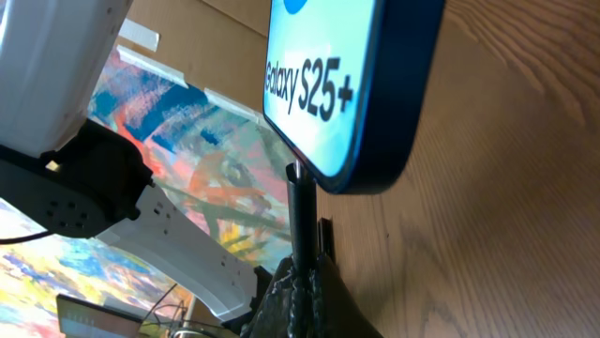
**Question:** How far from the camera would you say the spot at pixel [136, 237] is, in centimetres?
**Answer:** 30.1

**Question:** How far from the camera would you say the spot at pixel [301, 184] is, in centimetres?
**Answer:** 8.1

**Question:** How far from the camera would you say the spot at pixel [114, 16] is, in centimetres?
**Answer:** 22.0

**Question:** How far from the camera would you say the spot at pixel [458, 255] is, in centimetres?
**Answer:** 33.0

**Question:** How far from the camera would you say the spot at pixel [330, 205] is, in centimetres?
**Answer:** 64.6

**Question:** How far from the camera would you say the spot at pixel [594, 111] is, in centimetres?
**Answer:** 26.8

